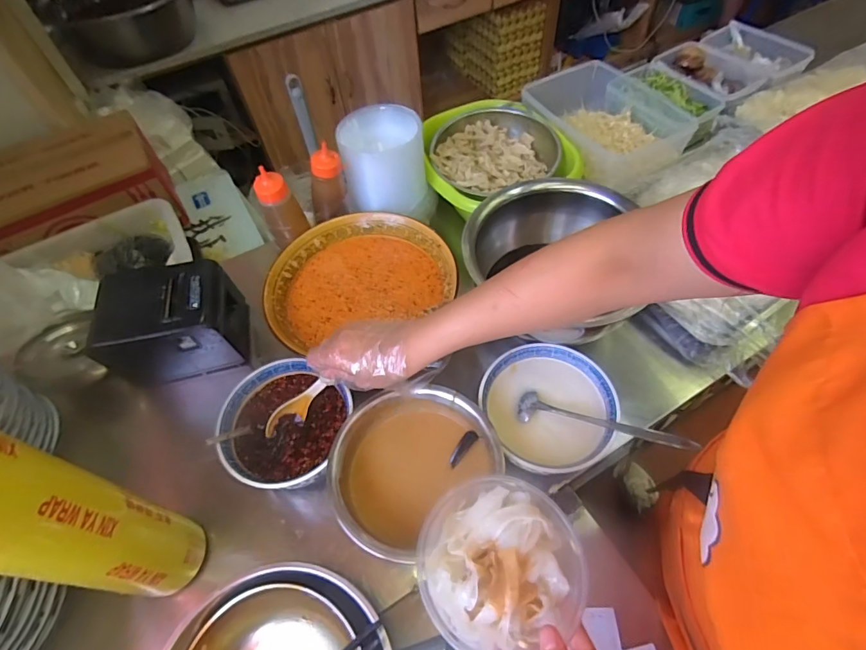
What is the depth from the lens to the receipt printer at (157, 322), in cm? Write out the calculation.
Opposite edges: (90, 324), (250, 324)
True size across the view: about 25.9 cm
Size in the image = 250 - 90 = 160 px
Focal length: about 450 px
Depth = focal length * true size / size in the image = 450 * 25.9 / 160 = 72.8 cm
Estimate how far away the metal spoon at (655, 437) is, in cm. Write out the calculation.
Opposite edges: (517, 413), (700, 446)
True size across the view: about 24.3 cm
Size in the image = sqrt((700 - 517)^2 + (446 - 413)^2) = 186 px
Depth = focal length * true size / size in the image = 450 * 24.3 / 186 = 58.8 cm
